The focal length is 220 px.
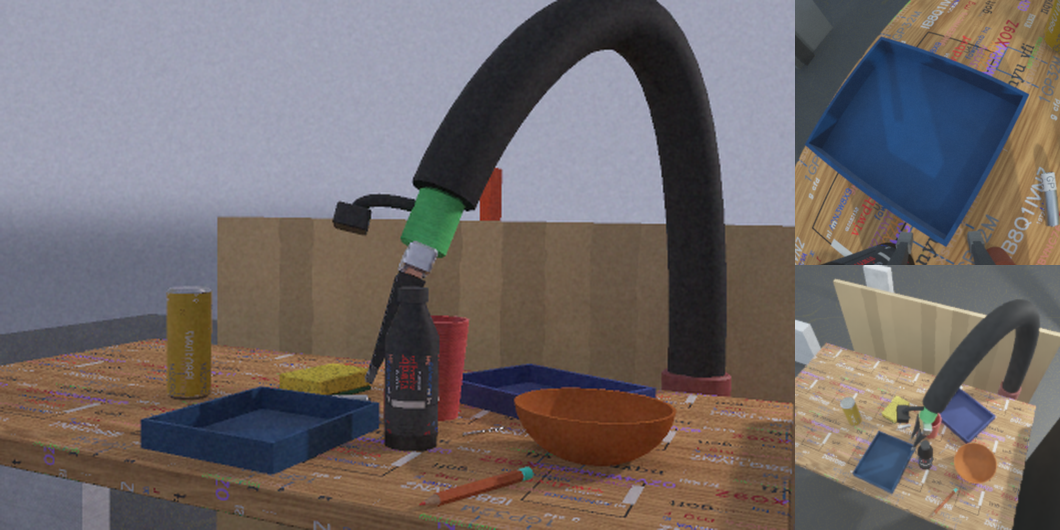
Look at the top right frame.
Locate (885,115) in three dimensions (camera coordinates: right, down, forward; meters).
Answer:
(-0.046, -0.019, 0.237)

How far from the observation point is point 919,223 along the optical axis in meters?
0.173

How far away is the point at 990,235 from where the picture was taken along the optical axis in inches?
7.03

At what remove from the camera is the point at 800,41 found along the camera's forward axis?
3.519ft

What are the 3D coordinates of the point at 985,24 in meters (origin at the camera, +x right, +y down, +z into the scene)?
(0.075, -0.147, 0.261)

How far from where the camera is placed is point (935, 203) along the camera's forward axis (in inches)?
7.70

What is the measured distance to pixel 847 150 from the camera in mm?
233

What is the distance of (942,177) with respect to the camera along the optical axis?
203 mm

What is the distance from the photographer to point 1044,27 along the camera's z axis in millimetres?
245

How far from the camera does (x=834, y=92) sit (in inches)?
42.08

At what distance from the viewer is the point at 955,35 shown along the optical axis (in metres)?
0.262
